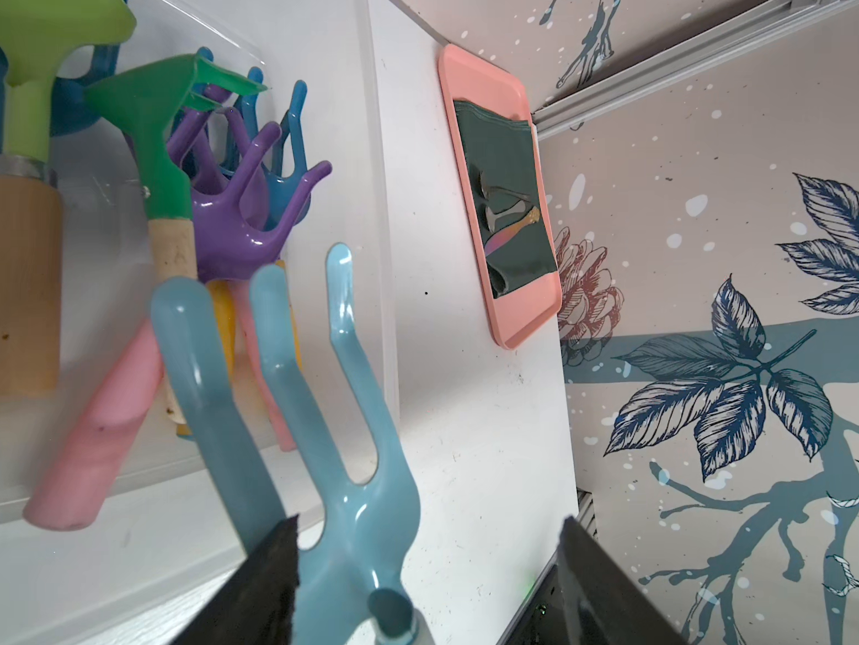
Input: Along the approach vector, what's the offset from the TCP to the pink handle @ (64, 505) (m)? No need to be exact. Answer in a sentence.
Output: Counting only the direction the gripper points, the pink handle @ (64, 505) is ahead of the jaw tips by 0.05 metres.
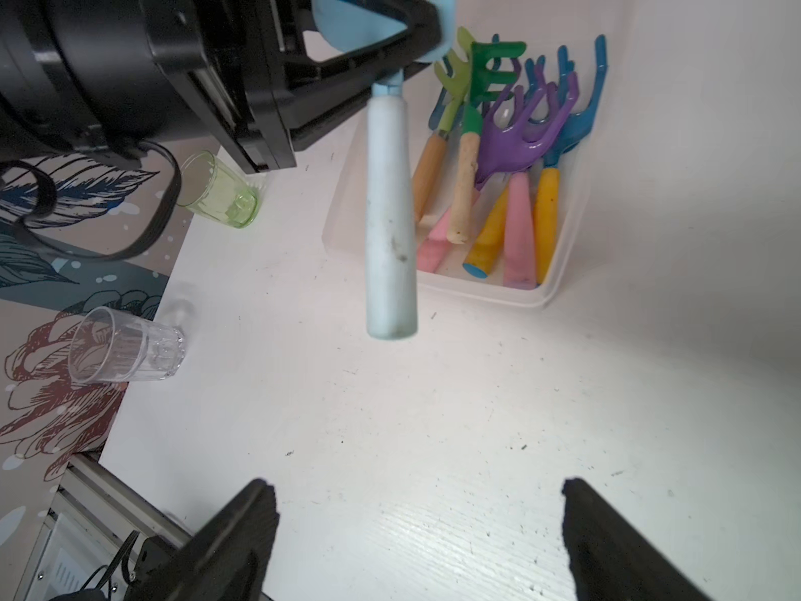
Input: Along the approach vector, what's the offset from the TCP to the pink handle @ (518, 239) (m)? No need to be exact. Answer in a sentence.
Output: Counting only the direction the gripper points, the pink handle @ (518, 239) is ahead of the jaw tips by 0.21 metres.
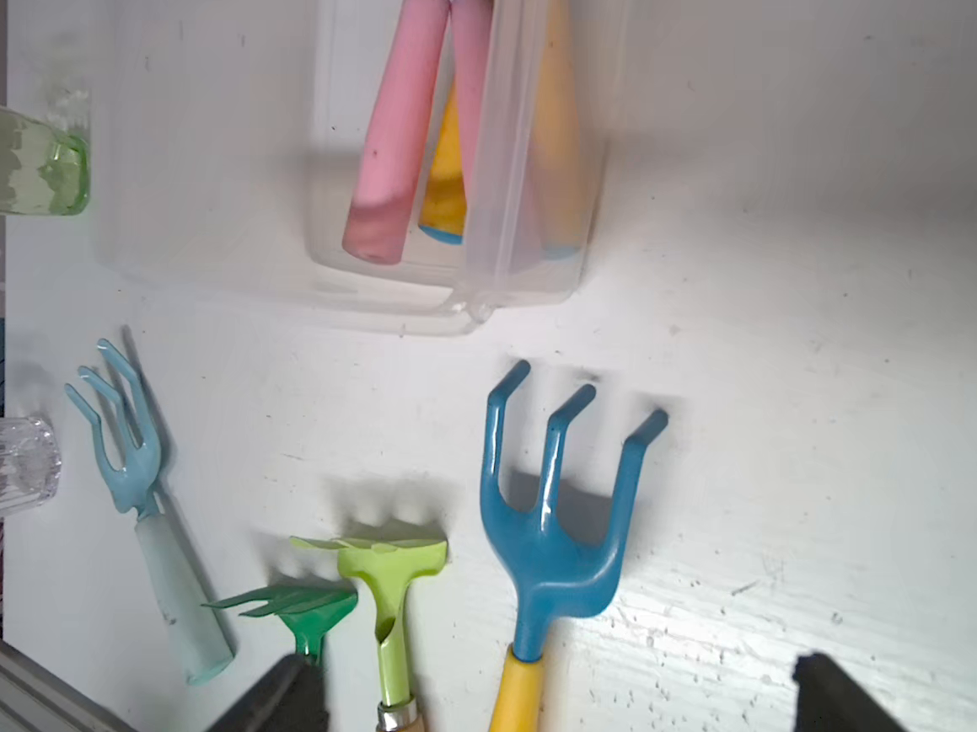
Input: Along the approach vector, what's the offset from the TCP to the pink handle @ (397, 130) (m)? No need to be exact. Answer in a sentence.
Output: Counting only the direction the gripper points, the pink handle @ (397, 130) is ahead of the jaw tips by 0.19 metres.
